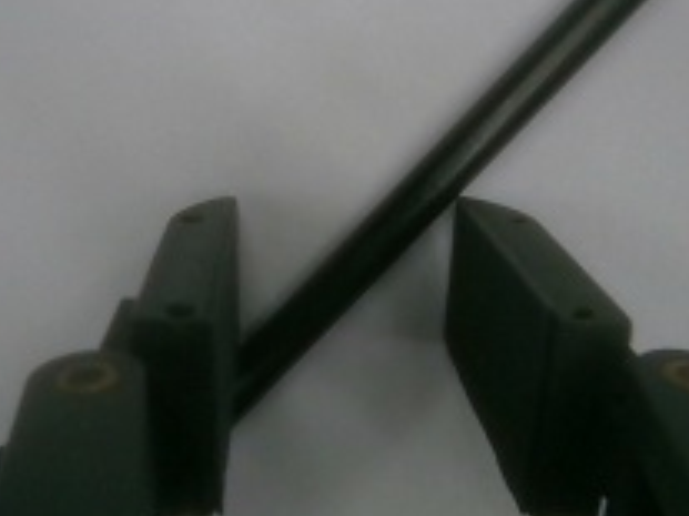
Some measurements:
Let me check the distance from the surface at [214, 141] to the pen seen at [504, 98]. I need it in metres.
0.044 metres or so.

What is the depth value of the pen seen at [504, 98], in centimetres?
I'd estimate 10.8 centimetres.

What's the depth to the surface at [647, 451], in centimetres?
About 6.4 centimetres.

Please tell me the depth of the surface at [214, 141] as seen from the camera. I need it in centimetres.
Roughly 10.9 centimetres from the viewpoint.

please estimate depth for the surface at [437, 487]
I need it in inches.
Maybe 4.9 inches.

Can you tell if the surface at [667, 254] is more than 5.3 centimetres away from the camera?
yes

